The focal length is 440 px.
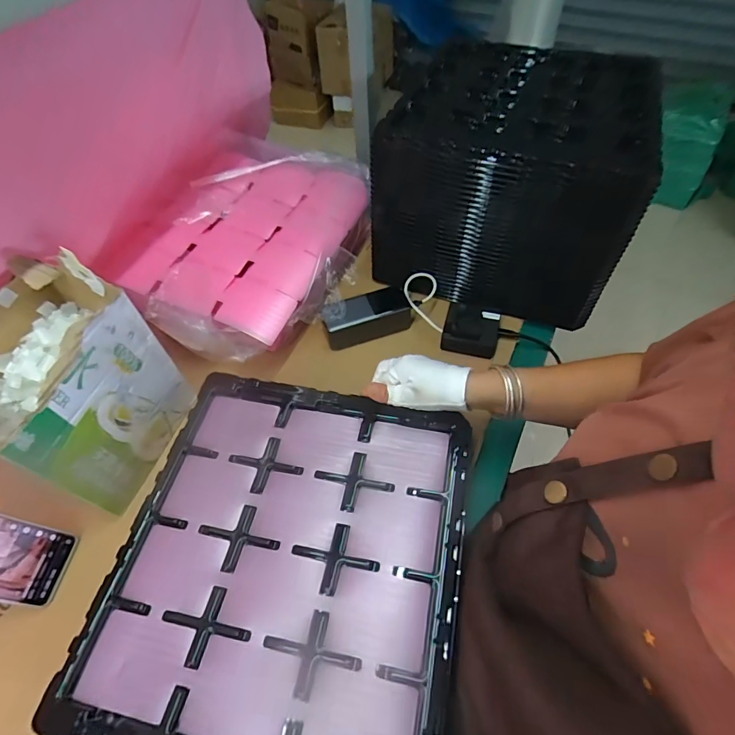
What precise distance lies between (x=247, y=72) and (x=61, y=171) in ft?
1.263

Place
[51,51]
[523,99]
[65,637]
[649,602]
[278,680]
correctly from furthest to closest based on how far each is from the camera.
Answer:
[523,99] → [51,51] → [65,637] → [278,680] → [649,602]

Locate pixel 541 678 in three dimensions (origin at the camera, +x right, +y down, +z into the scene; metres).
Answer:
(0.109, 0.195, 0.275)

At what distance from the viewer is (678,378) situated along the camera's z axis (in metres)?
0.305

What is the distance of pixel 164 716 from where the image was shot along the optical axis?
1.251ft

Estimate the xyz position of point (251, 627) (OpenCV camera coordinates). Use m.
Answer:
(-0.110, 0.246, 0.416)

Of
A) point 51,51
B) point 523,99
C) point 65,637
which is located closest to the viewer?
point 65,637

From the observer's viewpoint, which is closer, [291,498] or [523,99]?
[291,498]

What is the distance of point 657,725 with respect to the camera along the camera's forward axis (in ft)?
0.719

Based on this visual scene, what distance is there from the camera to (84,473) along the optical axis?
0.477 meters

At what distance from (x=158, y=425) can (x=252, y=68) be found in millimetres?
675

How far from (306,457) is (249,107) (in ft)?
2.329

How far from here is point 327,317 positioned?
652 mm

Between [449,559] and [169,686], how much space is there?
279 mm

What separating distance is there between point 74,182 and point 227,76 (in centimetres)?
32.7

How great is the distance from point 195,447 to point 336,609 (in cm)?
24.8

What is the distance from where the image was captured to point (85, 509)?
21.39 inches

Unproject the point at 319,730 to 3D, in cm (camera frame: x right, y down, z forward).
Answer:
(-4.0, 30.5, 36.7)

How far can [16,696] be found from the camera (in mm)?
453

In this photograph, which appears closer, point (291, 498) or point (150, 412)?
point (291, 498)

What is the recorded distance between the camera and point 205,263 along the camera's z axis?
658mm

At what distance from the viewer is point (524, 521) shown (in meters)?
0.330

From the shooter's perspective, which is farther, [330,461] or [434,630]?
[330,461]
